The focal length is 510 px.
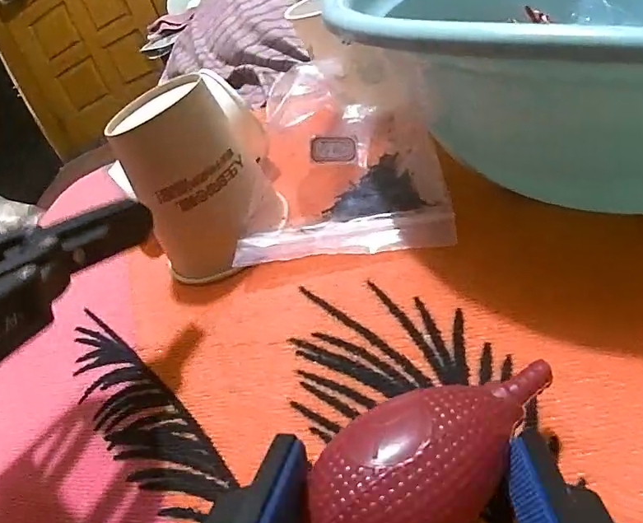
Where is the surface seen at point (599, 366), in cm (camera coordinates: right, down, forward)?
(8.9, 3.3, 14.3)

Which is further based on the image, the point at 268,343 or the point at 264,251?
the point at 264,251

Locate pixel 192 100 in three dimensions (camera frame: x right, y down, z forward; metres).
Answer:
(-0.059, -0.071, 0.213)

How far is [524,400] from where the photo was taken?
0.114m

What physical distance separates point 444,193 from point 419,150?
0.030 m

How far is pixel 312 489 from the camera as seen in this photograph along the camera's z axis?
4.07 inches

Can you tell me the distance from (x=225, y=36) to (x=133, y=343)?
1.626ft

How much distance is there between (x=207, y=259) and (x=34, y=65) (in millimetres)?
2700

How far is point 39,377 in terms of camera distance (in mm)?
256

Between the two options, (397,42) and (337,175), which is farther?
(337,175)

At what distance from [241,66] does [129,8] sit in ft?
6.460

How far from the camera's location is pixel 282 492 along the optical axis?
9.4 cm

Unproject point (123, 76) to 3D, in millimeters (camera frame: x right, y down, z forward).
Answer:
(-1013, -932, 2296)

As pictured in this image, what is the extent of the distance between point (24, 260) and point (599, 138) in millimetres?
190

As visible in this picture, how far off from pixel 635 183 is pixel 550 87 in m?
0.057

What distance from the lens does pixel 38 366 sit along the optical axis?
265mm

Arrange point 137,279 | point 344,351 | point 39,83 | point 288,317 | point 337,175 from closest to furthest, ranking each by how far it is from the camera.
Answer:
1. point 344,351
2. point 288,317
3. point 337,175
4. point 137,279
5. point 39,83

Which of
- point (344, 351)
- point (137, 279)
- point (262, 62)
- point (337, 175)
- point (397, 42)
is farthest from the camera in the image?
point (262, 62)

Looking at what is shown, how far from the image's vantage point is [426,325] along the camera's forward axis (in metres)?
0.182

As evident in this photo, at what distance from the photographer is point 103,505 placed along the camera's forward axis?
177 mm

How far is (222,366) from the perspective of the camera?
0.205m

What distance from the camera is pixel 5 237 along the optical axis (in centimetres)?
19.0

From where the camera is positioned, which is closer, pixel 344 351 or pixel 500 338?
pixel 500 338
